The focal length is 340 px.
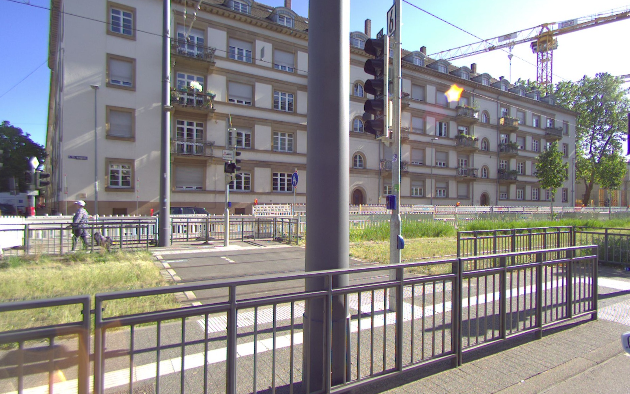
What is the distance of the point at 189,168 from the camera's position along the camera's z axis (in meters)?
23.7

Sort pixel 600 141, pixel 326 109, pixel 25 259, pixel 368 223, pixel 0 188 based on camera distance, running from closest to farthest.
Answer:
pixel 326 109 < pixel 25 259 < pixel 368 223 < pixel 0 188 < pixel 600 141

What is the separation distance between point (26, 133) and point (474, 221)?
190 ft

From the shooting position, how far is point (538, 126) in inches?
1833

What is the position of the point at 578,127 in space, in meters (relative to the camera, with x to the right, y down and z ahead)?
(40.93, -10.31, 52.50)

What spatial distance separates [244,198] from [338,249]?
1595cm

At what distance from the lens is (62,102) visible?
65.3 ft

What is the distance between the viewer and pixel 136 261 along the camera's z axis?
8.24m

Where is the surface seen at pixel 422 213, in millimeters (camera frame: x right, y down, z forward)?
(6136, 908, 19184)

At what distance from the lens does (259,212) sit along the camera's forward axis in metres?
16.3

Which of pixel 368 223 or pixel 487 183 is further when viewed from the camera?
pixel 487 183

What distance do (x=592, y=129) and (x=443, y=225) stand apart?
5027 centimetres

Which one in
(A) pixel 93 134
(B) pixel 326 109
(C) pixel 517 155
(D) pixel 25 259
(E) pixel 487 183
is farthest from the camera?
(C) pixel 517 155

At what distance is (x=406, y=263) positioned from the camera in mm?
8506

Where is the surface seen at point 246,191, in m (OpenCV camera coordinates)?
(-5.25, -0.38, 25.57)

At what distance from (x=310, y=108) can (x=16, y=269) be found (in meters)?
8.19

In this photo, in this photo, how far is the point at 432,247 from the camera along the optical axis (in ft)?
36.1

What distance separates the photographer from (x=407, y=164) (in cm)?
3410

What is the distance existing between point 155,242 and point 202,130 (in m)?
13.7

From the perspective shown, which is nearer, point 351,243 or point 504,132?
point 351,243

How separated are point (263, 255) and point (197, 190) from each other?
15.9m

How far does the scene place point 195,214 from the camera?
14.9 metres

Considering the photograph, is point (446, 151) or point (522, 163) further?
point (522, 163)
